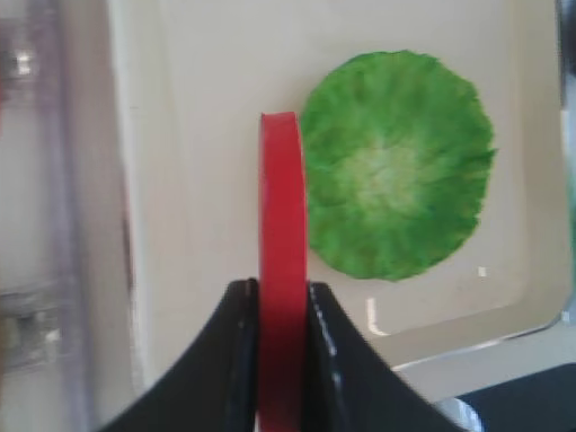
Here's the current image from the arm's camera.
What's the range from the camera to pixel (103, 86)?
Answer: around 0.253 m
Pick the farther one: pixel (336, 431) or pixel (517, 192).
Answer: pixel (517, 192)
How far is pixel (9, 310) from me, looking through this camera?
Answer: around 0.243 m
